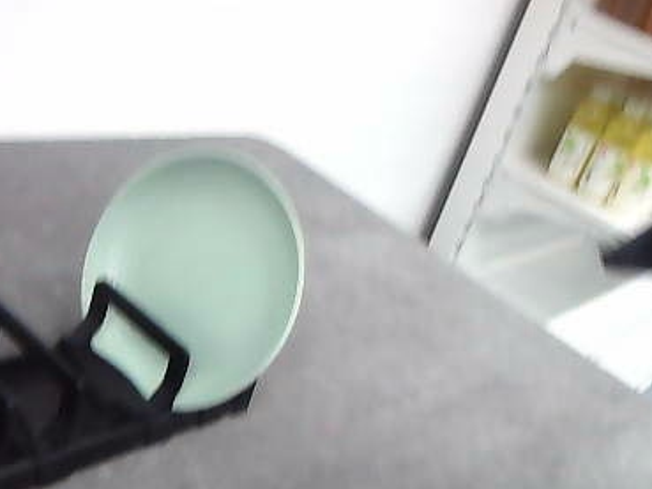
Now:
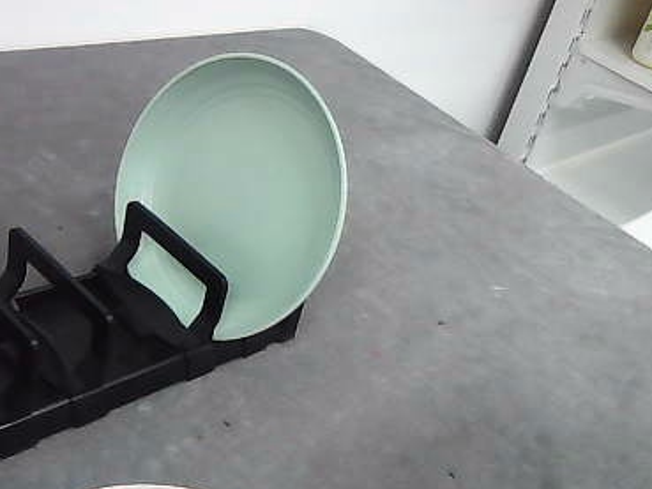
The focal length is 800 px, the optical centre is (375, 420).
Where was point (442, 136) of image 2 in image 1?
[381, 237]
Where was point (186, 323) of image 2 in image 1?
[145, 395]
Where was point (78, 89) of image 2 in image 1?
[42, 178]
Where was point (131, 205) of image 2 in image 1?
[99, 284]
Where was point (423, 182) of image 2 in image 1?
[364, 276]
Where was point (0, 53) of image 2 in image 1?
out of view
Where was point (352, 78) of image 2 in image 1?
[298, 181]
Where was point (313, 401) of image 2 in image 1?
[265, 470]
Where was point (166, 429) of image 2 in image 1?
out of view
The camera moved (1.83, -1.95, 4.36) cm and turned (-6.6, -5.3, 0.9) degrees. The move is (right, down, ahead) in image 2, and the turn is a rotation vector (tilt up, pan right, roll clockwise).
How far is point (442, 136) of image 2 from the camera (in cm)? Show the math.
Match in image 1: (381, 237)
Lens distortion: small
With the camera's turn undone = (381, 237) rotated by (6.6, 5.3, -0.9) degrees = (453, 135)
Parallax in x = 453 − 442 = 11 px
Pixels from centre = 453 − 375 = 78 px
Depth = (focal length × move right − pixels from centre × move ahead) / parallax = (800 × 1.83 − 78 × 4.36) / 11 = (1464 − 340.08) / 11 = 1123.92 / 11 = 102.2 cm
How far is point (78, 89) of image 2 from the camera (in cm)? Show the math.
Match in image 1: (42, 178)
Lens distortion: small
With the camera's turn undone = (42, 178) rotated by (6.6, 5.3, -0.9) degrees = (110, 88)
Parallax in x = 110 − 78 = 32 px
Pixels from centre = 110 − 375 = -265 px
Depth = (focal length × move right − pixels from centre × move ahead) / parallax = (800 × 1.83 − (-265) × 4.36) / 32 = (1464 − (-1155.4)) / 32 = 2619.4 / 32 = 81.9 cm
